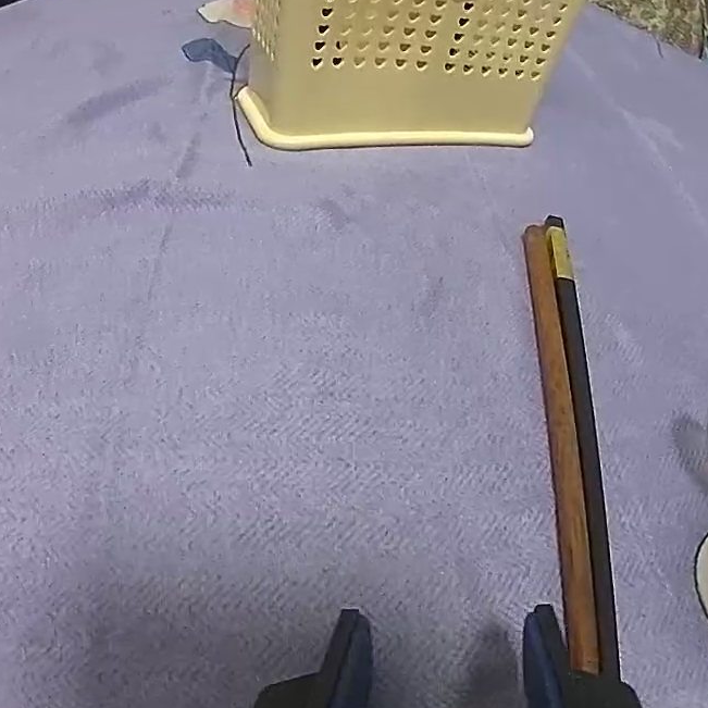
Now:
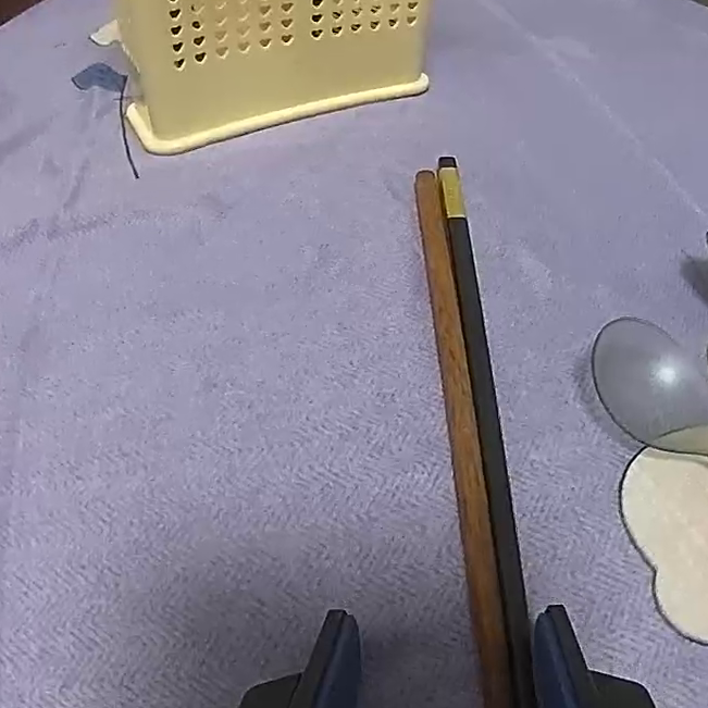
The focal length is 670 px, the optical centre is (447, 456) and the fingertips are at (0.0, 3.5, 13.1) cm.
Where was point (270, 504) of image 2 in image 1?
[384, 522]
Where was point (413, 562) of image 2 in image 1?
[518, 600]
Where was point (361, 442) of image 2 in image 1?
[473, 478]
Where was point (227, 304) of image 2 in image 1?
[346, 315]
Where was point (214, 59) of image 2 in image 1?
[349, 66]
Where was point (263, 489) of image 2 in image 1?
[378, 507]
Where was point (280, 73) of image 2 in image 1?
[404, 96]
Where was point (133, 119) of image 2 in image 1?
[245, 104]
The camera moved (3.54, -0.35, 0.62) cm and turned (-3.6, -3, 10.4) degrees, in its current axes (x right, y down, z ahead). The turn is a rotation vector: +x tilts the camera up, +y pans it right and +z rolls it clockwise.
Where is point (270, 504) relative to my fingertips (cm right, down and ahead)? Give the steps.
In image 1: (384, 522)
Lens distortion: small
Corrected for the turn = (384, 522) rotated by (3.6, 3, -10.4) degrees = (428, 487)
Shift in x = 428 − 270 = 158 px
Pixels from centre = 428 − 447 = -19 px
Depth = (focal length × move right − pixels from centre × move ahead) ÷ shift = (670 × 3.54 − (-19) × 0.62) ÷ 158 = (2371.8 − (-11.78)) ÷ 158 = 2383.58 ÷ 158 = 15.1 cm
Right of the camera = (x − centre x) × depth ÷ focal length = (270 − 447) × 15.1 ÷ 670 = -4.0 cm
Down from the camera = (y − centre y) × depth ÷ focal length = (504 − 456) × 15.1 ÷ 670 = 1.1 cm
From the fingertips = (right, down, depth) − fingertips = (-4.0, 1.1, 15.1) − (0.0, 3.5, 13.1) = (-4.0, -2.4, 2.0) cm
Would the fingertips close on that exact spot? no
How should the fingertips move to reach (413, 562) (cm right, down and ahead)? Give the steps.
In image 1: (518, 600)
Lens distortion: small
Corrected for the turn = (518, 600) rotated by (3.6, 3, -10.4) degrees = (574, 539)
Shift in x = 574 − 413 = 161 px
Pixels from centre = 574 − 447 = 127 px
Depth = (focal length × move right − pixels from centre × move ahead) ÷ shift = (670 × 3.54 − 127 × 0.62) ÷ 161 = (2371.8 − 78.74) ÷ 161 = 2293.06 ÷ 161 = 14.2 cm
Right of the camera = (x − centre x) × depth ÷ focal length = (413 − 447) × 14.2 ÷ 670 = -0.7 cm
Down from the camera = (y − centre y) × depth ÷ focal length = (562 − 456) × 14.2 ÷ 670 = 2.2 cm
From the fingertips = (right, down, depth) − fingertips = (-0.7, 2.2, 14.2) − (0.0, 3.5, 13.1) = (-0.7, -1.3, 1.1) cm
Would the fingertips close on that exact spot? maybe
